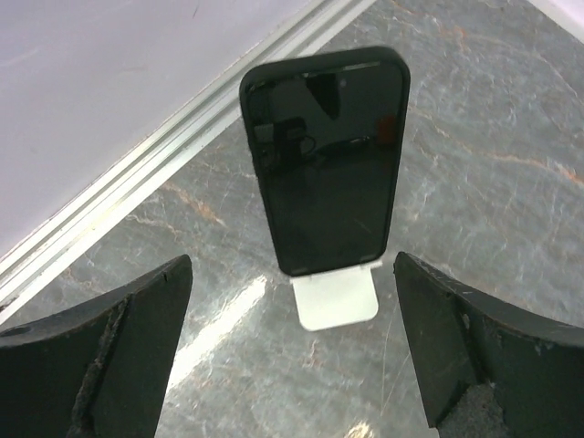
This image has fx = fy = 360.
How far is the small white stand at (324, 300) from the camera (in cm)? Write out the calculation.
True span ~ 6.6 cm
Opposite edges: (297, 306), (375, 290)
Span in the image = sqrt((375 - 297)**2 + (306 - 290)**2) = 80 px
Depth = focal length * true span / span in the image = 360 * 6.6 / 80 = 29.7 cm
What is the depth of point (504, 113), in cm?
33.4
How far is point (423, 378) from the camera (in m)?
0.118
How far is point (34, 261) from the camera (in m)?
0.329
